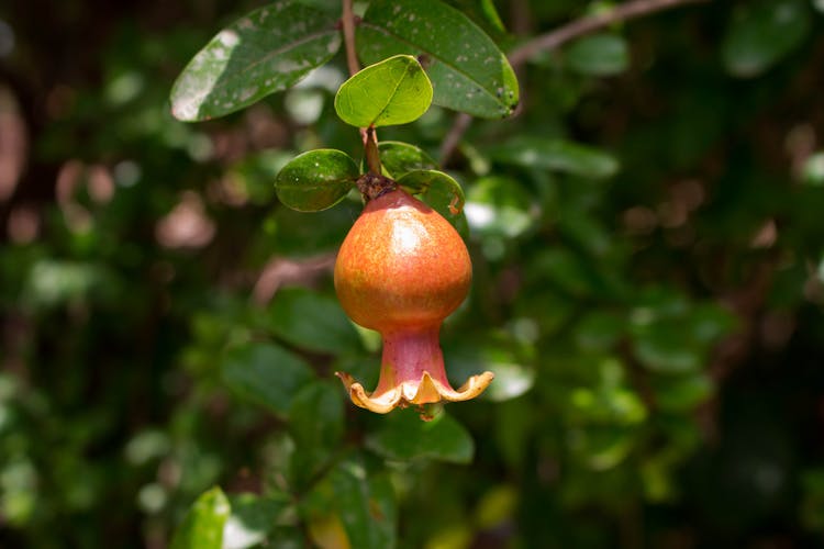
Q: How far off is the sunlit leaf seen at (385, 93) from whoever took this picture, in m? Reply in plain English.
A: The sunlit leaf seen at (385, 93) lies at roughly 0.286 meters from the camera.
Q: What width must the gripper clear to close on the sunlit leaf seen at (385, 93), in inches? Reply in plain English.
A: The real width of the sunlit leaf seen at (385, 93) is roughly 0.5 inches.
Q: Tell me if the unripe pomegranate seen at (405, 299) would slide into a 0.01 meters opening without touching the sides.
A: No
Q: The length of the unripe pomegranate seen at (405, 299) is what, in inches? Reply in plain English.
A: Lengthwise, the unripe pomegranate seen at (405, 299) comes in at around 1.8 inches.
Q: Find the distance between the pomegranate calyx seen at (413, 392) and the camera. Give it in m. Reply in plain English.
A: Along the camera's viewing axis, the pomegranate calyx seen at (413, 392) is 0.281 meters out.
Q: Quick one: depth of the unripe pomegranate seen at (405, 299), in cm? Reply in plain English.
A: From where the picture was taken, the unripe pomegranate seen at (405, 299) is about 27.5 centimeters away.
